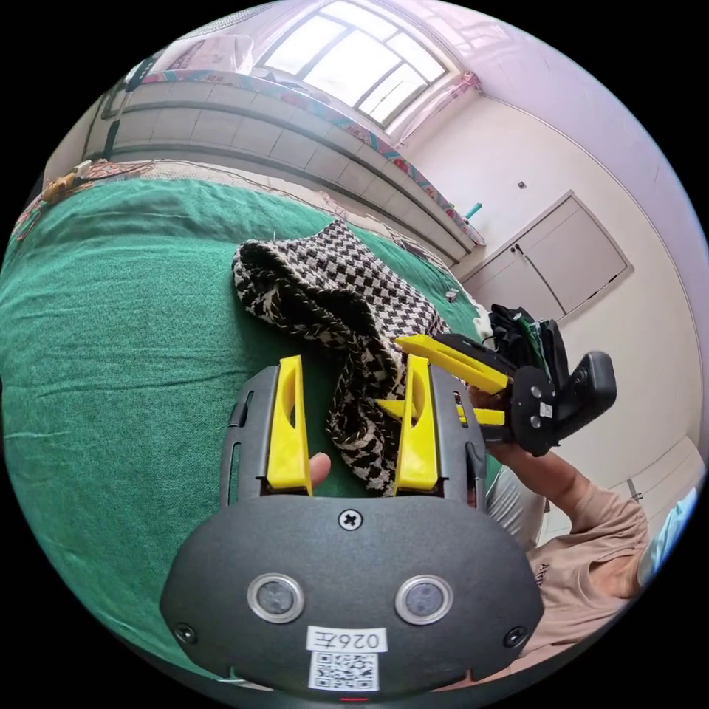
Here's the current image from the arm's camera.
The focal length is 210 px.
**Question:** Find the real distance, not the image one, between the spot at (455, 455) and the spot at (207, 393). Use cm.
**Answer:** My estimate is 20.3 centimetres.

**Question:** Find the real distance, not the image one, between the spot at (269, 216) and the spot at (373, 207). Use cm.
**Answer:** My estimate is 134.6 centimetres.

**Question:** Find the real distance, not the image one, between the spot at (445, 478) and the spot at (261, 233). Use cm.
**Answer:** My estimate is 43.3 centimetres.

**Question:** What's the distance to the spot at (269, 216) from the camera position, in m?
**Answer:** 0.340 metres, roughly.

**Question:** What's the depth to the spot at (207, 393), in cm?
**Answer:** I'd estimate 16.5 centimetres.

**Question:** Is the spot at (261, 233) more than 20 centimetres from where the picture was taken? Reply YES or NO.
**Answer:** YES.

